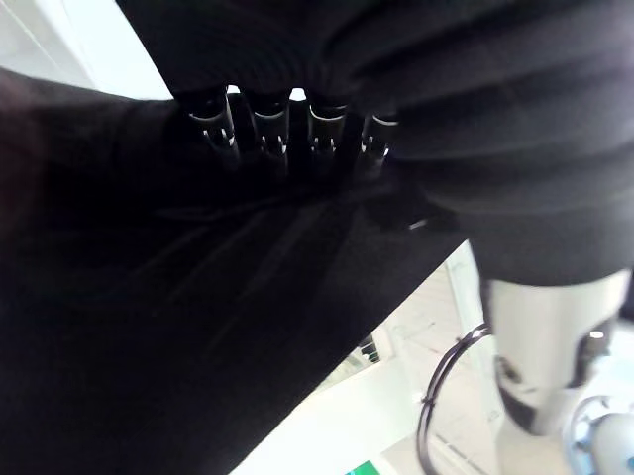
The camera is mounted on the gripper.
lens-to-point at <354, 60> distance (m) = 0.068
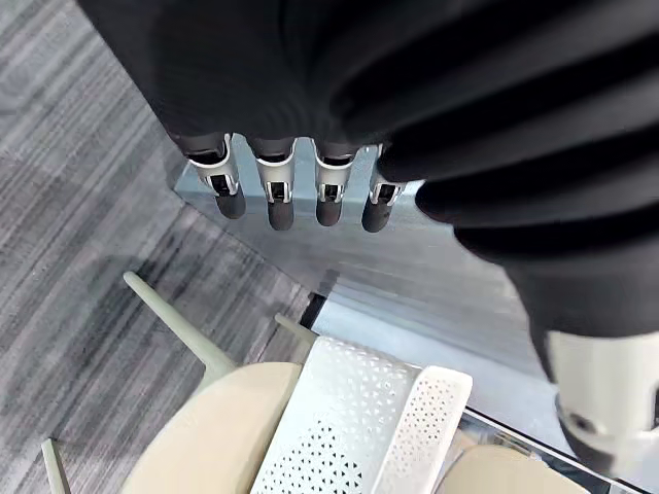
lens-to-point at <84, 243> distance (m) = 0.561
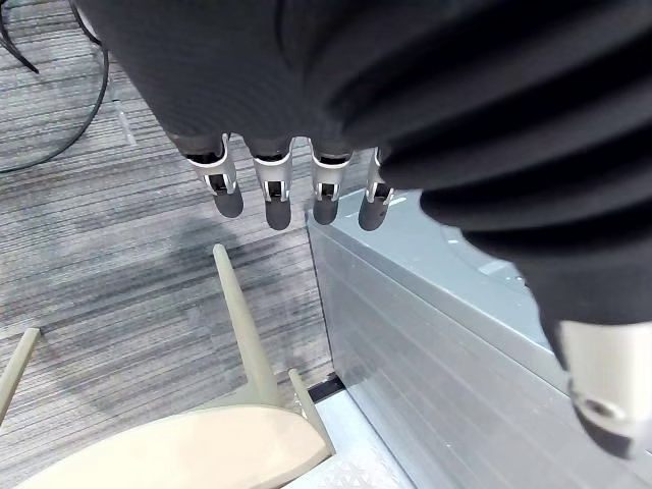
lens-to-point at <345, 117> distance (m) = 0.075
